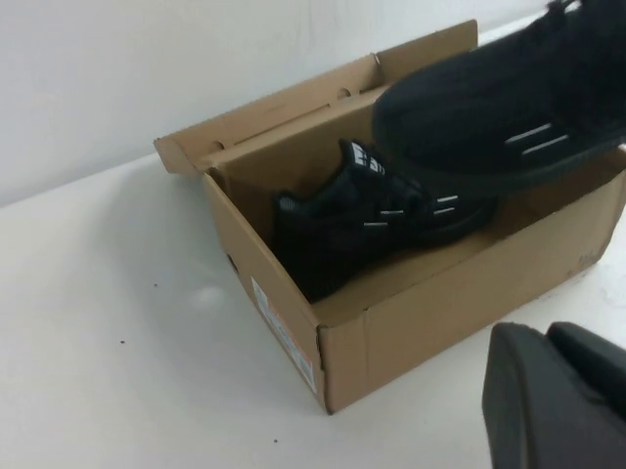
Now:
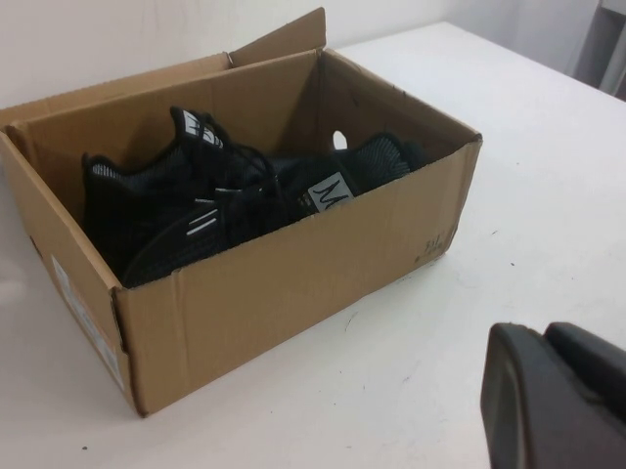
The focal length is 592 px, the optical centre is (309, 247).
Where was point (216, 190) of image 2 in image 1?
[381, 213]
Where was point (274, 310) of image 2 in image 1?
[437, 328]
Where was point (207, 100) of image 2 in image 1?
[368, 124]
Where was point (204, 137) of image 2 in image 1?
[371, 166]
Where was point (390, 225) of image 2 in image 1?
[546, 249]
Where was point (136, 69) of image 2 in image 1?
[292, 76]
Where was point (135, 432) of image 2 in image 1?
[324, 426]
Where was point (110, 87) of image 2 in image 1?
[273, 100]
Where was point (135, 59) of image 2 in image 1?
[291, 67]
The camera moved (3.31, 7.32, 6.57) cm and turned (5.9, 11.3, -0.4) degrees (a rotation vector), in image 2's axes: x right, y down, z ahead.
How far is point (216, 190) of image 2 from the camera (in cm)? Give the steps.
Match in image 1: (381, 213)
Lens distortion: small
With the camera's turn undone = (381, 213) rotated by (-5.9, -11.3, 0.4) degrees = (264, 274)
Shift in y = 274 − 190 = 84 px
Pixels from centre = 274 − 247 = 27 px
Depth = (focal length × move down − pixels from centre × move ahead) / shift = (592 × 7.32 − 27 × 6.57) / 84 = (4333.44 − 177.39) / 84 = 4156.05 / 84 = 49.5 cm
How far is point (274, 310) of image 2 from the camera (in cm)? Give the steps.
Match in image 1: (437, 328)
Lens distortion: small
With the camera's turn undone = (437, 328) rotated by (-5.9, -11.3, 0.4) degrees = (319, 389)
Shift in y = 389 − 310 = 79 px
Pixels from centre = 389 − 247 = 142 px
Depth = (focal length × move down − pixels from centre × move ahead) / shift = (592 × 7.32 − 142 × 6.57) / 79 = (4333.44 − 932.94) / 79 = 3400.5 / 79 = 43.0 cm
